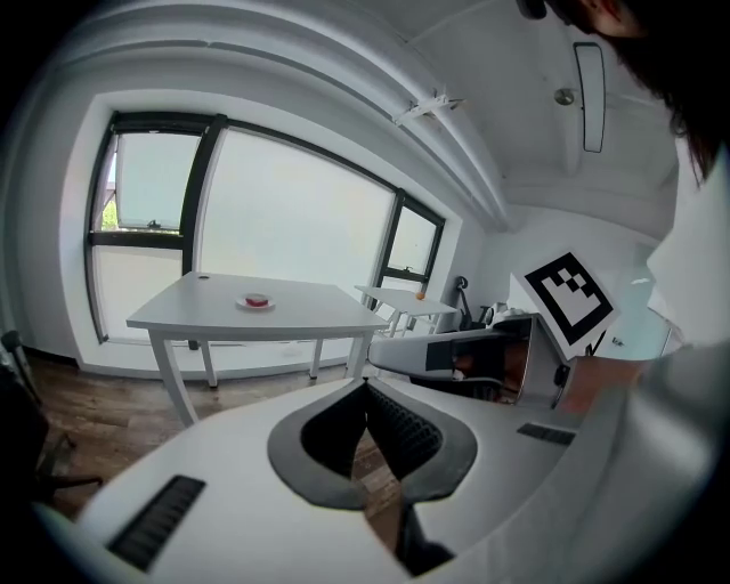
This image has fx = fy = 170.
Question: the spot at (455,322) vs the spot at (452,180), which is further away
Answer: I think the spot at (455,322).

Question: Give an estimate of the distance between the spot at (326,299) and the spot at (278,245). Measure in m.
Answer: Straight line: 0.74 m.

Question: Guess how far the spot at (278,245) is from the lens. Measure in m.
Answer: I'd estimate 1.25 m.

Question: Tell me how far into the scene the spot at (326,299) sits, measured from the camera. Measure in m.
Answer: Maybe 0.85 m.

Question: What's the as-the-crow-flies distance from the spot at (476,259) to the spot at (465,228) in m?
Answer: About 0.73 m apart.

Question: Give me the depth of the spot at (476,259). Measure in m.
Answer: Somewhere near 2.52 m.

Question: Order the spot at (354,201) and the spot at (465,228) by distance to the camera: which is closest?
Answer: the spot at (354,201)

Question: How far apart, point to point, are the spot at (452,180) and the spot at (354,201) in m?
Answer: Just about 1.07 m.

